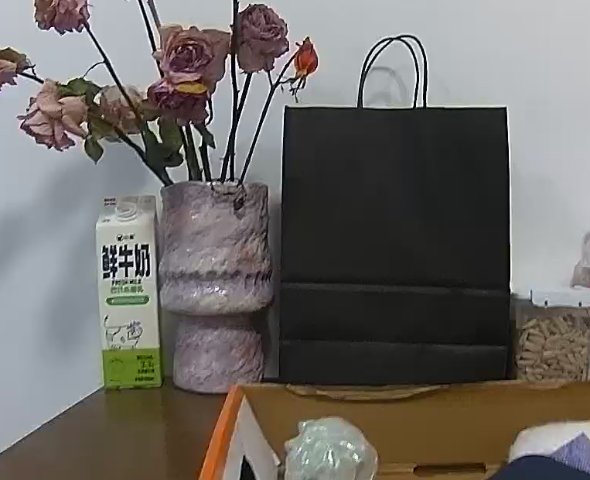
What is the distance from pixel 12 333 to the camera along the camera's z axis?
804 millimetres

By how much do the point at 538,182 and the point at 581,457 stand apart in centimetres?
47.6

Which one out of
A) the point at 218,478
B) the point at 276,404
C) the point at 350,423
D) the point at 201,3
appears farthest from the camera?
the point at 201,3

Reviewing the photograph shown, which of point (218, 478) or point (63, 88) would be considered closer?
point (218, 478)

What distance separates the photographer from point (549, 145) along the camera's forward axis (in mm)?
715

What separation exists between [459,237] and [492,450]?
26.6 cm

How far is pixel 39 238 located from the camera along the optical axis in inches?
31.42

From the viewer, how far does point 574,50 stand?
70.9 centimetres

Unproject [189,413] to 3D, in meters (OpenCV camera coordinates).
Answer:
(-0.111, 0.179, 0.578)

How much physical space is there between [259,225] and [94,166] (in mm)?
287

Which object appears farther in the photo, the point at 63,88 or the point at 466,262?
the point at 466,262

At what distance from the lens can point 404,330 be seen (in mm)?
624

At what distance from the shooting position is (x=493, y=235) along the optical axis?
61.1 centimetres

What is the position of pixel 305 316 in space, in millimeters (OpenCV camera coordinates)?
(12, 84, 639)

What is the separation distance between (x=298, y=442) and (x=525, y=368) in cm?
36.5

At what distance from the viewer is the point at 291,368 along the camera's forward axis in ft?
2.089

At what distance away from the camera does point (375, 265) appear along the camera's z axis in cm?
63.3
